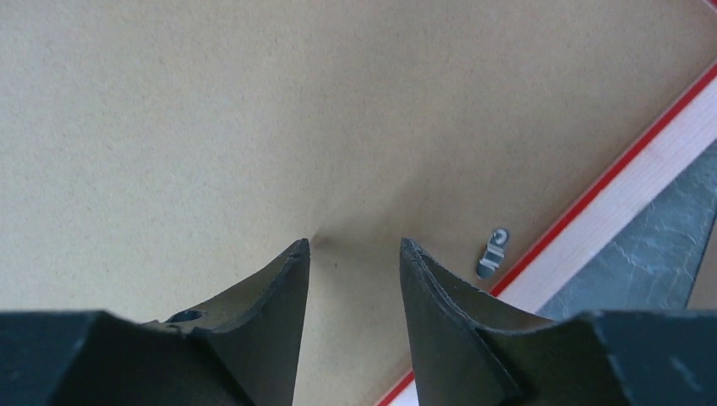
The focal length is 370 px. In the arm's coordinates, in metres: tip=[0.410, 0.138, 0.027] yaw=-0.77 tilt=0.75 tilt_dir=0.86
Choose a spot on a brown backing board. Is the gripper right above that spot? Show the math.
Brown backing board: at (225, 127)
Going straight down, the gripper lands at: (355, 240)
Gap right in the picture ≈ -0.054 m
Gap up in the picture ≈ 0.049 m
Picture right, in the arm's axes = (cos(yaw), sin(yaw)) = (cos(-0.77), sin(-0.77)) = (0.718, -0.696)
Picture up, in the arm's axes = (-sin(yaw), cos(yaw)) = (0.696, 0.718)
Move = gap right * picture right + gap up * picture up = -0.054 * (0.718, -0.696) + 0.049 * (0.696, 0.718) = (-0.005, 0.073) m
Goal = tip + move = (0.410, 0.138) + (-0.005, 0.073) = (0.405, 0.211) m
Length of the move = sqrt((-0.005)^2 + 0.073^2) = 0.073 m
Lined up (within 0.02 m)? 0.073 >= 0.02, so no
